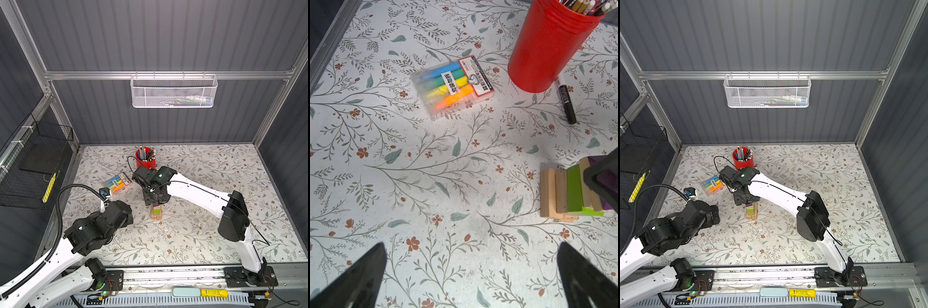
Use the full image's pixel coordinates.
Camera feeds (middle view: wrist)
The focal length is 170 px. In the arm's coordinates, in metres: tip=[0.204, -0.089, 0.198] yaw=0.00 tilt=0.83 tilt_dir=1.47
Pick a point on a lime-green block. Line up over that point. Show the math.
Lime-green block: at (574, 189)
Where the gripper would land: (456, 235)
Offset right in the picture: about 0.156 m
Offset up in the picture: about 0.055 m
Picture right, in the arm's axes = (cos(yaw), sin(yaw)) = (cos(0.00), sin(0.00)) = (1.000, 0.000)
Picture up, in the arm's axes = (-sin(yaw), cos(yaw)) = (0.000, 1.000)
Move = offset right * picture right + offset up * picture up = 0.156 * (1.000, 0.000) + 0.055 * (0.000, 1.000) = (0.156, 0.055) m
Target = tip + move = (0.204, -0.089) + (0.156, 0.055) = (0.360, -0.034) m
Length of the move = sqrt(0.156^2 + 0.055^2) = 0.165 m
Lined up before the move (within 0.02 m)? 0.165 >= 0.02, so no
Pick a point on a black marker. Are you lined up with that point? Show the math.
Black marker: at (566, 101)
Where the gripper would land: (456, 235)
Offset right in the picture: about 0.224 m
Offset up in the picture: about 0.238 m
Picture right, in the arm's axes = (cos(yaw), sin(yaw)) = (cos(0.00), sin(0.00)) = (1.000, 0.000)
Picture up, in the arm's axes = (-sin(yaw), cos(yaw)) = (0.000, 1.000)
Move = offset right * picture right + offset up * picture up = 0.224 * (1.000, 0.000) + 0.238 * (0.000, 1.000) = (0.224, 0.238) m
Target = tip + move = (0.204, -0.089) + (0.224, 0.238) = (0.428, 0.149) m
Length of the move = sqrt(0.224^2 + 0.238^2) = 0.327 m
Lined up (within 0.02 m)? 0.327 >= 0.02, so no
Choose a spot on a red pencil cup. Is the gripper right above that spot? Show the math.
Red pencil cup: at (547, 51)
Where the gripper would land: (456, 235)
Offset right in the picture: about 0.142 m
Offset up in the picture: about 0.267 m
Picture right, in the arm's axes = (cos(yaw), sin(yaw)) = (cos(0.00), sin(0.00)) = (1.000, 0.000)
Picture up, in the arm's axes = (-sin(yaw), cos(yaw)) = (0.000, 1.000)
Move = offset right * picture right + offset up * picture up = 0.142 * (1.000, 0.000) + 0.267 * (0.000, 1.000) = (0.142, 0.267) m
Target = tip + move = (0.204, -0.089) + (0.142, 0.267) = (0.346, 0.178) m
Length of the move = sqrt(0.142^2 + 0.267^2) = 0.302 m
Lined up (within 0.02 m)? 0.302 >= 0.02, so no
